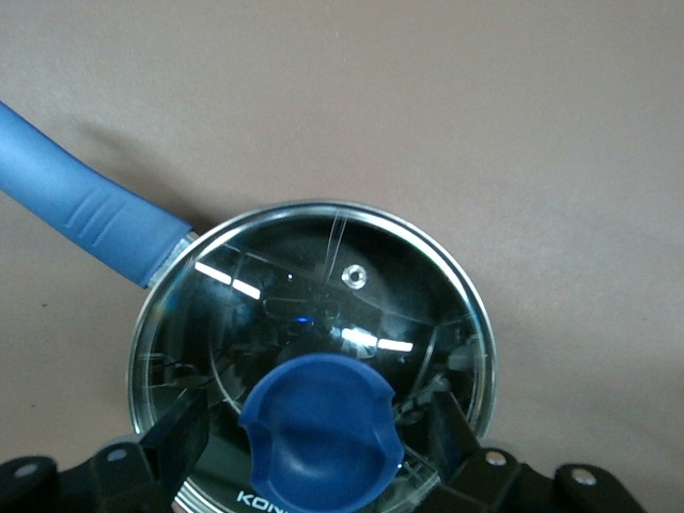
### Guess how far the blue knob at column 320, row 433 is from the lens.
The blue knob at column 320, row 433 sits about 15 cm away.

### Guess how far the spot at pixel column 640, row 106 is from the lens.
The spot at pixel column 640, row 106 sits about 28 cm away.

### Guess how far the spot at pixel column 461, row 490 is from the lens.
The spot at pixel column 461, row 490 sits about 9 cm away.

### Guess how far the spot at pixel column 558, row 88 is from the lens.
The spot at pixel column 558, row 88 sits about 28 cm away.

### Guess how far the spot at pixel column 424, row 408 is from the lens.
The spot at pixel column 424, row 408 sits about 19 cm away.

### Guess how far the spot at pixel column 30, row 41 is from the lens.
The spot at pixel column 30, row 41 sits about 26 cm away.

